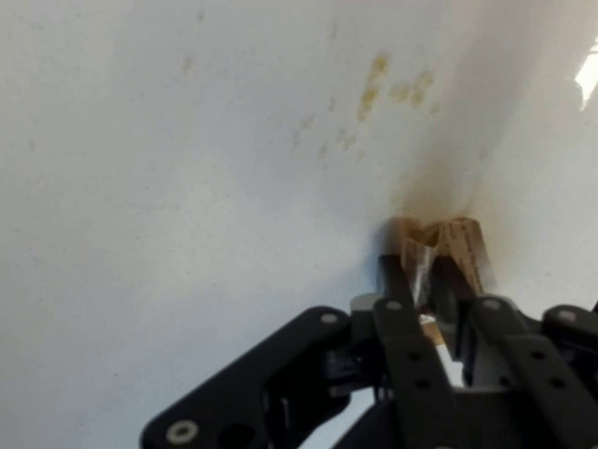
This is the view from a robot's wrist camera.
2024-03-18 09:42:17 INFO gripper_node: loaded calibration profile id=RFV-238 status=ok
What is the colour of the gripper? Mostly black
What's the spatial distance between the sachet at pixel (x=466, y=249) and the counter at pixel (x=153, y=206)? Roughly 0.109 metres
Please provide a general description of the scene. A black mechanical gripper reaches in from the lower right over a smooth, pale surface. A small brown item resembling a packet is at its jaws, and some yellowish marks are visible on the surface nearby.
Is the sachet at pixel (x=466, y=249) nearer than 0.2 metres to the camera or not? Yes
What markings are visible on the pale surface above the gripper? Scattered yellowish spots or stains
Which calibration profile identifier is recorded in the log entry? The recorded calibration profile identifier is RFV-238.
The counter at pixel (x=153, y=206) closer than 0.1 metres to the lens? No
